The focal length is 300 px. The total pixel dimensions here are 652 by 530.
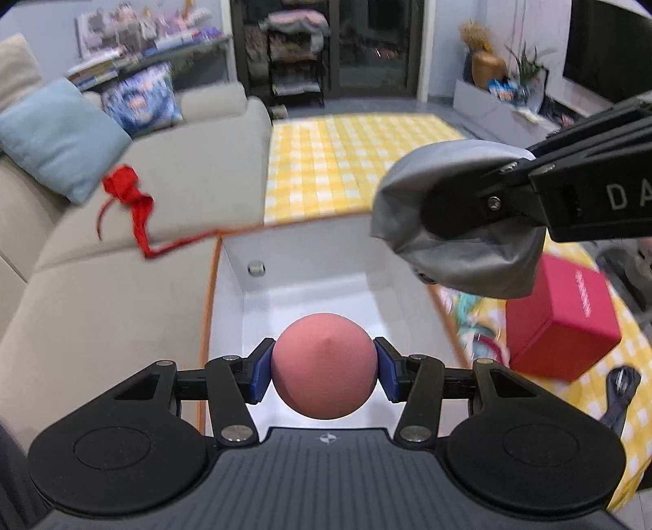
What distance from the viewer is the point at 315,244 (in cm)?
38.5

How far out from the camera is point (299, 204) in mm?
575

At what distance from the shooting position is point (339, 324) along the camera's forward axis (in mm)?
129

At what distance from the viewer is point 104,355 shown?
1.112 ft

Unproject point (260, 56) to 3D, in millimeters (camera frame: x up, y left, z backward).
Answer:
(1828, 563, -2050)

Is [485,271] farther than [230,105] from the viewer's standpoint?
No

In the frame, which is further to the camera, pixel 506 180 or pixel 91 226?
pixel 91 226

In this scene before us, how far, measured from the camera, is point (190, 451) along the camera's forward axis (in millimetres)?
50

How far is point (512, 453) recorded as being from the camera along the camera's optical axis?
0.155 feet

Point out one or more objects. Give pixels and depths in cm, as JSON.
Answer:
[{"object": "box", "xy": [310, 294], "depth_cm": 42.5}, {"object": "red carton", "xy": [562, 318], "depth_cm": 24.4}, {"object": "checked table", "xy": [346, 163], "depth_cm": 68.9}, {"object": "pink ball", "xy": [324, 366], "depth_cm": 12.0}, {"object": "sofa", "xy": [122, 285], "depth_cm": 43.2}, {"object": "pouch", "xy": [468, 261], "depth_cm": 11.3}]

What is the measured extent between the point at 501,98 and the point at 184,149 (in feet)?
7.521

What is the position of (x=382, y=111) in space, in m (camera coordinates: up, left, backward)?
(1.318, -0.454, -2.215)

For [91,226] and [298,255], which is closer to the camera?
[298,255]

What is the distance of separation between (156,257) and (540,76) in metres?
2.588

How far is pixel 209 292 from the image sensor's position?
28.8cm

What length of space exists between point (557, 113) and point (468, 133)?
788 mm

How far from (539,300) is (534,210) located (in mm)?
286

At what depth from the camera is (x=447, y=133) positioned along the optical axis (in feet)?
2.832
